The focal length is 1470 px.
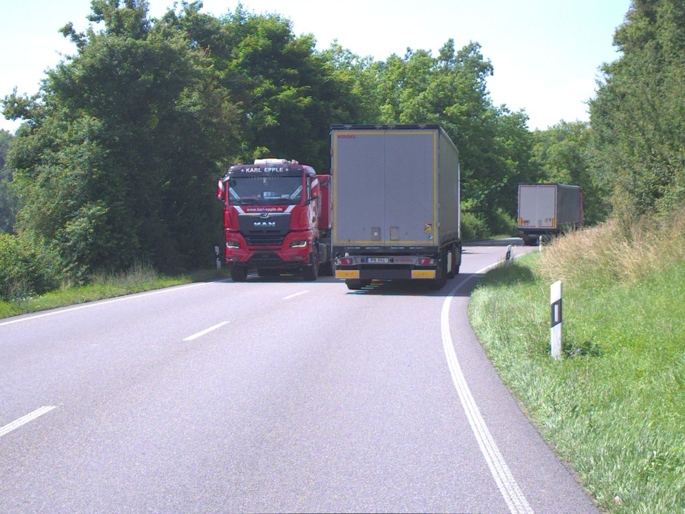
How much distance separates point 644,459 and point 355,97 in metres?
64.9

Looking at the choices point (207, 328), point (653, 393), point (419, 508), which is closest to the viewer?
point (419, 508)

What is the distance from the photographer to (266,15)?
71701 mm

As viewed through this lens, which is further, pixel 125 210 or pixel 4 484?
pixel 125 210

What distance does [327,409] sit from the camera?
12639 millimetres

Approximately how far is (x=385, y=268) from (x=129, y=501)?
87.3ft

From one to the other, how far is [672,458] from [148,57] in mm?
36980

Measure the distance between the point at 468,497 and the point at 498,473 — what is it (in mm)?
835

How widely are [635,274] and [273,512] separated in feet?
67.9

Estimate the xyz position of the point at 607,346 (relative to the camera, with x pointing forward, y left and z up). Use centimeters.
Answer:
(1579, -285, -96)

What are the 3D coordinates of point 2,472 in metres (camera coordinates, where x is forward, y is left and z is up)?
(9.36, 2.17, -1.36)

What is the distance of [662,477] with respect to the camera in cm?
832

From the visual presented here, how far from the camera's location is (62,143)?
4593cm

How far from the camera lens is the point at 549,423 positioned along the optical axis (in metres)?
11.8

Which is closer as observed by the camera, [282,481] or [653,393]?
[282,481]

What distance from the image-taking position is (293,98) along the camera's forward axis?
2673 inches

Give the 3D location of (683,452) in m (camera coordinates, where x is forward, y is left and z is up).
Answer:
(8.97, -2.09, -1.19)

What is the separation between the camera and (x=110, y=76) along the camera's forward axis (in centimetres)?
4436

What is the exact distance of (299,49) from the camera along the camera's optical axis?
6952 cm

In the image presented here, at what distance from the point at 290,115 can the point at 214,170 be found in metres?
16.5

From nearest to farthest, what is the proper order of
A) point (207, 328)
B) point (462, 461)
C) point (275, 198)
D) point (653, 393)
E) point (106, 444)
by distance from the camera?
point (462, 461) < point (106, 444) < point (653, 393) < point (207, 328) < point (275, 198)

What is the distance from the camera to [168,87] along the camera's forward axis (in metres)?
45.0
